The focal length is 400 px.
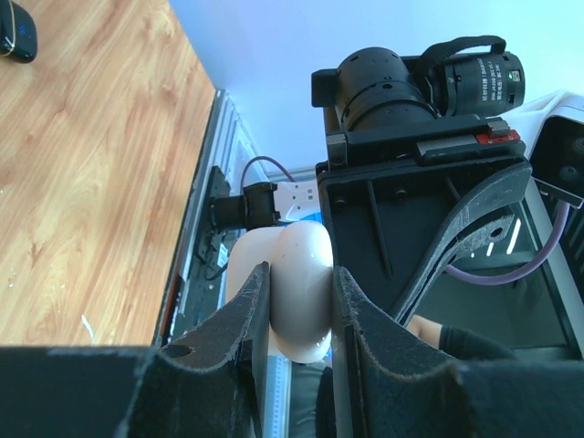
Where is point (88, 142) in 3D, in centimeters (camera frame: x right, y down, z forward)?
(-23.4, -8.8, 46.2)

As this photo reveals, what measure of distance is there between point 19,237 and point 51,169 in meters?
0.081

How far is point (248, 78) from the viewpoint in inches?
33.69

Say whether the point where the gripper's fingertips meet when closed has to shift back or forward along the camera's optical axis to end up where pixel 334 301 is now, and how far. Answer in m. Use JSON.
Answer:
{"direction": "back", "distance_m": 0.020}

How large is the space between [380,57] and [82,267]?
0.368m

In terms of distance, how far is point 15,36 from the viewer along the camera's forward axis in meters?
0.360

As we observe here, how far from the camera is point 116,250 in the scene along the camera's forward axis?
0.484m

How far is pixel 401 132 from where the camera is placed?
0.622 feet

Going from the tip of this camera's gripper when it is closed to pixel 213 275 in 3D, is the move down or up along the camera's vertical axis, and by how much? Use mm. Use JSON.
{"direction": "down", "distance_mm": 82}

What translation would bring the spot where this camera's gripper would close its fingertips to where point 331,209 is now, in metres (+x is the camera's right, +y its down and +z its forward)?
(0.015, -0.023, 0.037)

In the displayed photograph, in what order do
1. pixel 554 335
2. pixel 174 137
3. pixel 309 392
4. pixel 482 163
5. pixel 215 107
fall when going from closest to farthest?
pixel 482 163
pixel 174 137
pixel 215 107
pixel 309 392
pixel 554 335

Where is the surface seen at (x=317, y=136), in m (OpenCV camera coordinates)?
(0.063, -0.206, 0.987)

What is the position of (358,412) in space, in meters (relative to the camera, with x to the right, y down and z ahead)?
(0.013, 0.038, 0.076)

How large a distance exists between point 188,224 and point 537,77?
77.9 centimetres

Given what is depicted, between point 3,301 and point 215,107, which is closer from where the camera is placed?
point 3,301

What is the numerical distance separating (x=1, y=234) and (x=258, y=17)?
58.8cm

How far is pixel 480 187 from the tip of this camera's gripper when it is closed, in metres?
0.088

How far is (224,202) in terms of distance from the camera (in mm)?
716

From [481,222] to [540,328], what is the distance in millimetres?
4469

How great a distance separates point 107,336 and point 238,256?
358 mm

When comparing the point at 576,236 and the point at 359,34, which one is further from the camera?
the point at 576,236

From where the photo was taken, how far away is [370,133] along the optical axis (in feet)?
0.627

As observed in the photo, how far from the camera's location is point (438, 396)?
42 mm

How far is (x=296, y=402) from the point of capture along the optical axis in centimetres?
97.4

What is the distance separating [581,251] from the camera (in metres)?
3.661

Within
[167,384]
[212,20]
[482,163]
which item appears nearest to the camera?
[167,384]

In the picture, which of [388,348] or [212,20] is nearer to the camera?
[388,348]
